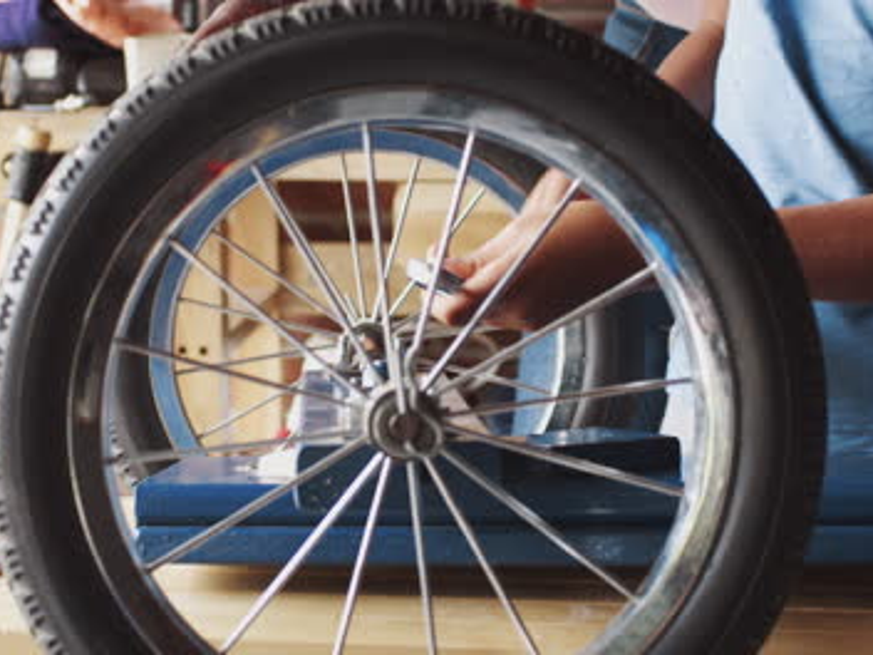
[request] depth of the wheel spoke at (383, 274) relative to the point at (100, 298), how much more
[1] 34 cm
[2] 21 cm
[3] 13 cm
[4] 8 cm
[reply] [3]
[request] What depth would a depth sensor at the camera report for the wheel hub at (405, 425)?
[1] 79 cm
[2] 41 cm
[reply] [1]
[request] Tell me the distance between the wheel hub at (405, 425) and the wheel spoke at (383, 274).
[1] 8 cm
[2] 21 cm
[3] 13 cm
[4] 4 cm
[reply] [3]
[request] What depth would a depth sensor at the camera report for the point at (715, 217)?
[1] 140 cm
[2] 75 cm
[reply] [2]
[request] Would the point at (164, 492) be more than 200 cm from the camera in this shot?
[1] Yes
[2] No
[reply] [2]
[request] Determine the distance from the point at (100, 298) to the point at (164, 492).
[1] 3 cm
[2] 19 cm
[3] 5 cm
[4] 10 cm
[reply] [2]
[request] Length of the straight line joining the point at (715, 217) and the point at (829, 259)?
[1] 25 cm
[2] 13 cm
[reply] [2]
